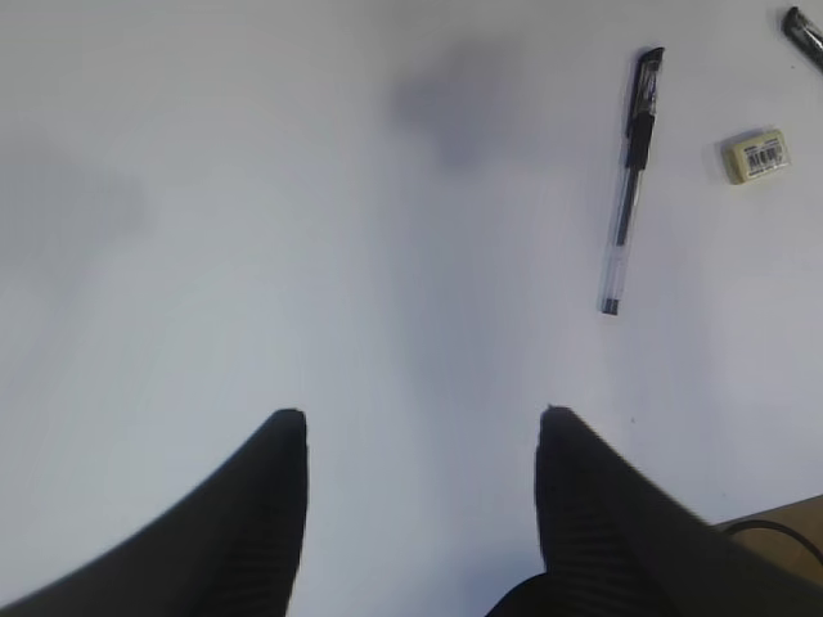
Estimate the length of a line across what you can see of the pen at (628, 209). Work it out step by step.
Physical size ~ 14.8 cm
Edge pixels: (613, 314), (651, 50)
Size in pixels = sqrt((651 - 613)**2 + (314 - 50)**2) = 267 px
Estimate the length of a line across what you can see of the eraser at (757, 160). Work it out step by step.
Physical size ~ 2.3 cm
Edge pixels: (750, 138), (763, 175)
Size in pixels = sqrt((763 - 750)**2 + (175 - 138)**2) = 39 px
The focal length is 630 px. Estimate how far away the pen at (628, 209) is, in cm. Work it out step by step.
Distance = focal length * physical size / size in pixels = 630 * 14.8 / 267 = 34.9 cm
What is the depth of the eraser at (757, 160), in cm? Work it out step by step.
Distance = focal length * physical size / size in pixels = 630 * 2.3 / 39 = 37.2 cm
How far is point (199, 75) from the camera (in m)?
0.325
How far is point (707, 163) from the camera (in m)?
0.369
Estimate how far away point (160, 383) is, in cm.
32.7
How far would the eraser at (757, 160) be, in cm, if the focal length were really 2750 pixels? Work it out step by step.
Distance = focal length * physical size / size in pixels = 2750 * 2.3 / 39 = 162.2 cm
